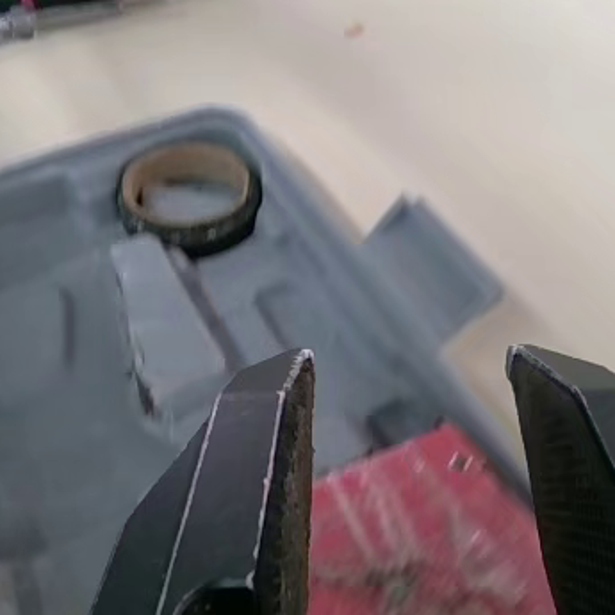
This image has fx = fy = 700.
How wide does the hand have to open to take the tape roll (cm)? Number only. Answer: 4.0
